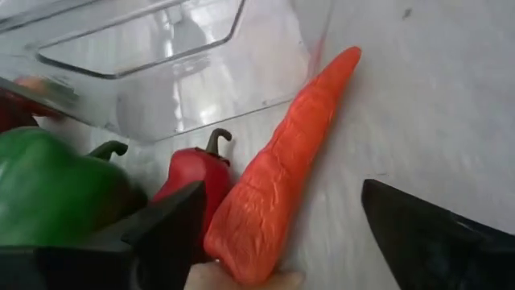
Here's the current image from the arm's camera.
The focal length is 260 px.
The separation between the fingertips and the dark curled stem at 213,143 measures 6.4 cm.
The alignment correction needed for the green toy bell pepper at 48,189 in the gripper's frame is 9.5 cm to the left and 0.4 cm up.
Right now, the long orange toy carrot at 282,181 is 1.6 cm from the gripper tips.
